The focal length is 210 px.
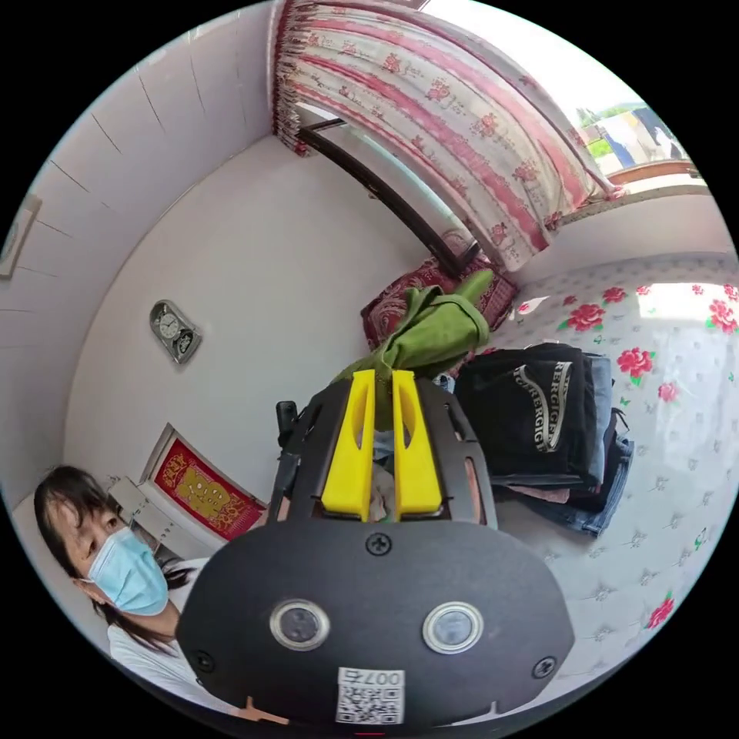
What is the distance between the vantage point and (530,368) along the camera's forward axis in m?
0.292
